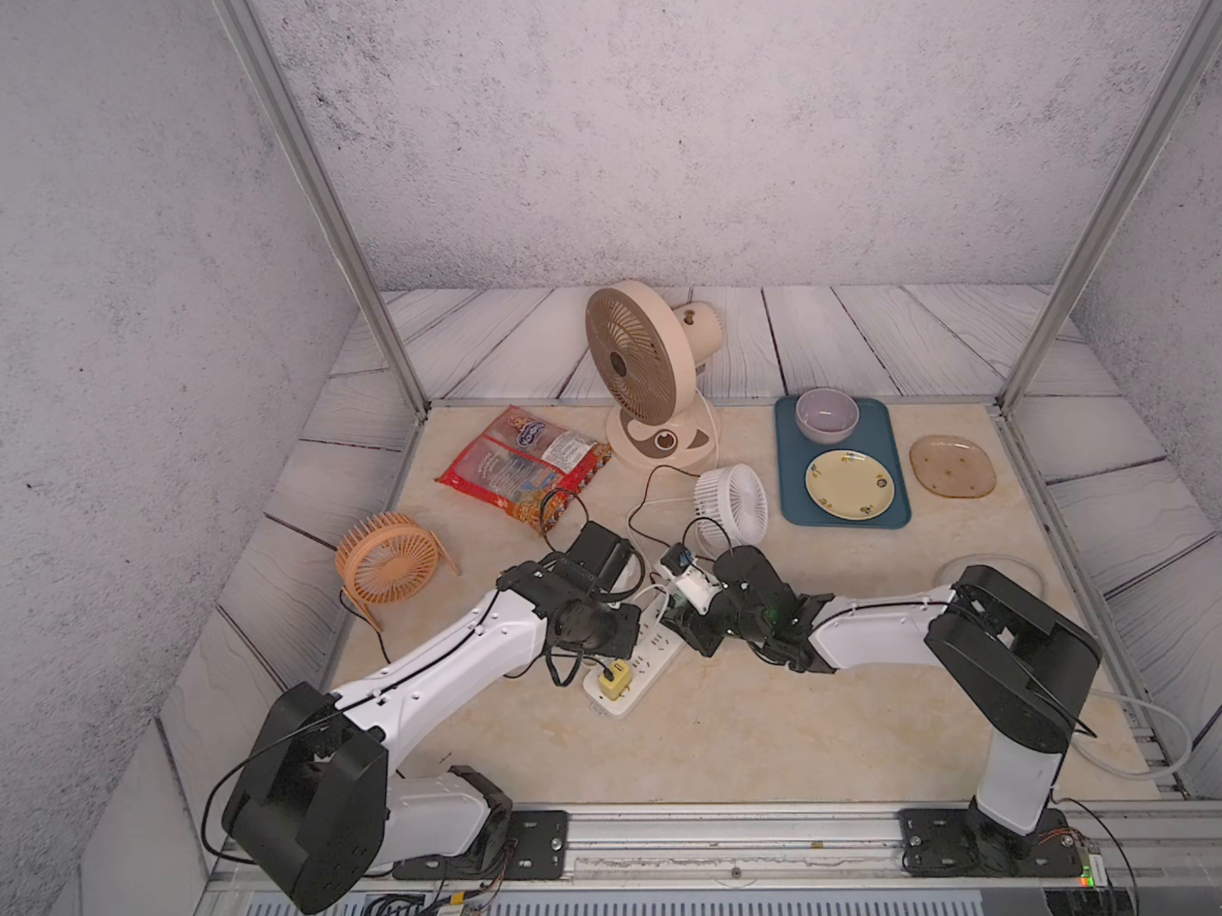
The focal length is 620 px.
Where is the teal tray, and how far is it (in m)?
(873, 433), 1.164 m
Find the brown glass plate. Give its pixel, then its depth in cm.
(952, 467), 112.7 cm
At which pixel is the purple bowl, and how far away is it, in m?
(826, 415), 1.165 m
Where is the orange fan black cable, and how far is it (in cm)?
(360, 613), 91.1 cm
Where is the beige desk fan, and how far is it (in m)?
(646, 352), 0.935 m
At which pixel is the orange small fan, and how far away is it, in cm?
(384, 556), 88.9 cm
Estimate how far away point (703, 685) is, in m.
0.876
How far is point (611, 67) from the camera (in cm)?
82.6
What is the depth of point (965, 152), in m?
0.909
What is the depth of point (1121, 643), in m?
0.956
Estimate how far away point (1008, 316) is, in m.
1.128
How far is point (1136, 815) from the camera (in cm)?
77.8
